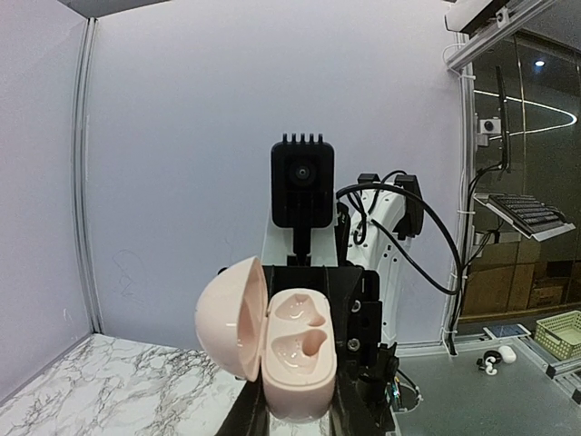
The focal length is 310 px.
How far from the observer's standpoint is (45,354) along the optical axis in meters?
0.548

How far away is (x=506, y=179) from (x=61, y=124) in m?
1.112

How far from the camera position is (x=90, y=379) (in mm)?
523

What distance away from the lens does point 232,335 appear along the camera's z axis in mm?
76

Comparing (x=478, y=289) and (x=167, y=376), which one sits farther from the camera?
(x=478, y=289)

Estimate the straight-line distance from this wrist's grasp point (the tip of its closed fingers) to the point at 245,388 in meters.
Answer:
0.021

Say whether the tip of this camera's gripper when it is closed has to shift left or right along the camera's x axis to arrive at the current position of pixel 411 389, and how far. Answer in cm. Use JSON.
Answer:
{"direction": "right", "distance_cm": 24.3}

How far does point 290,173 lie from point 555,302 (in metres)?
3.606

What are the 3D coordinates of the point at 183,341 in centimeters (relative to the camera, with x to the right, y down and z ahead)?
(-31.1, 32.5, 77.1)

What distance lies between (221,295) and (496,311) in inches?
121.51

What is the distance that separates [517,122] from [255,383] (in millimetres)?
2957

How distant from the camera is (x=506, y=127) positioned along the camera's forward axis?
0.511m

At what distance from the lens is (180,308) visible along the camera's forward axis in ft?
2.486

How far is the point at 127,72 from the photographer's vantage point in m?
0.674

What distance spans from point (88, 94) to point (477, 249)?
113.4 centimetres

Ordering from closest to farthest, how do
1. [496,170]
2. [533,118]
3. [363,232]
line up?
[363,232]
[496,170]
[533,118]

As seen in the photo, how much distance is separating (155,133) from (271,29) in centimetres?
38.6

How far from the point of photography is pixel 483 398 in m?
0.483

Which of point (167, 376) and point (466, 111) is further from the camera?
point (466, 111)

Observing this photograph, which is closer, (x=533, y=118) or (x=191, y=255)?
(x=191, y=255)

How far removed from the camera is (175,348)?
70.9cm

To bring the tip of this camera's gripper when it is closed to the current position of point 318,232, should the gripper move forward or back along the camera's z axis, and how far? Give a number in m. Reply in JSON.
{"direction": "forward", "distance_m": 0.099}

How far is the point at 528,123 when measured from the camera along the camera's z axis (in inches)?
81.86

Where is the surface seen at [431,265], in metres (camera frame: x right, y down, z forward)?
(0.335, 0.103, 0.704)

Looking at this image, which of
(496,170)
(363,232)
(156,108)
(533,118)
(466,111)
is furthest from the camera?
(533,118)

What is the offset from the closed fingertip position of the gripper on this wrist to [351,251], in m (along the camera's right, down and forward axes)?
(0.064, -0.022, 0.259)

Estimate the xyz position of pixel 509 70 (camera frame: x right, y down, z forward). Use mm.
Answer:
(1905, -1367, 2036)
